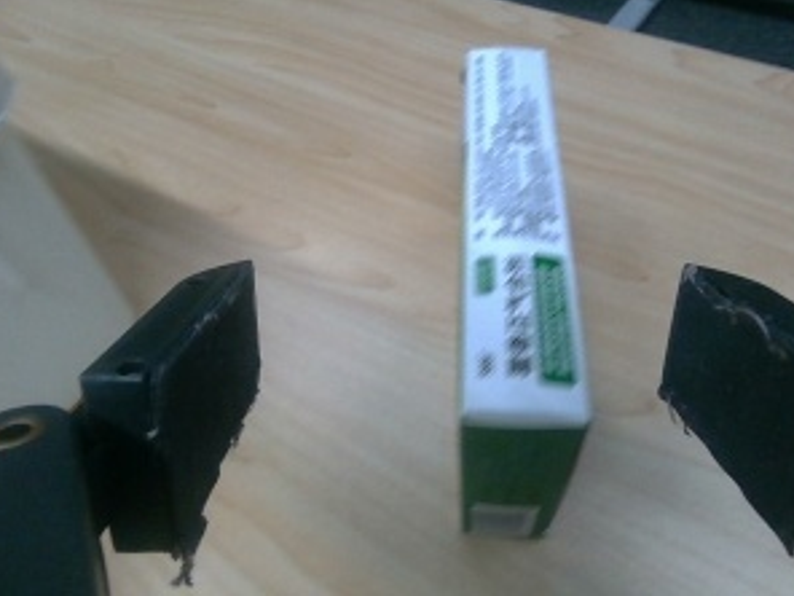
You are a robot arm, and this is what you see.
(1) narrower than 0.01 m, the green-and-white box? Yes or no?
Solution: no
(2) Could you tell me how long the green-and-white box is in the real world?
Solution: 0.161 m
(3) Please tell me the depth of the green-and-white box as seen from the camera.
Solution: 0.138 m
